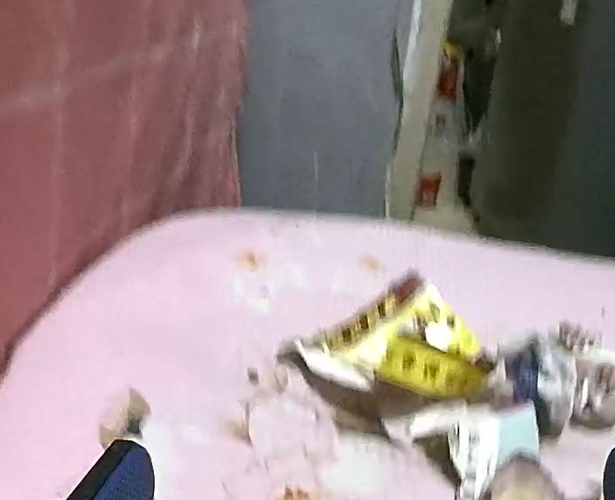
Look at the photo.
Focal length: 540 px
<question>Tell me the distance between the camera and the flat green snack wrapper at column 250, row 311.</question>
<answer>No flat green snack wrapper in view, so I can't say.</answer>
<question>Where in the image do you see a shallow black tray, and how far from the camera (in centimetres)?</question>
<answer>I can't spot any shallow black tray.</answer>
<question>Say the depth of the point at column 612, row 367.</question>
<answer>Around 19.7 cm.</answer>
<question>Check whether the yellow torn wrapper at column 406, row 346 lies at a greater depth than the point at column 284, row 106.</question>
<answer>no</answer>
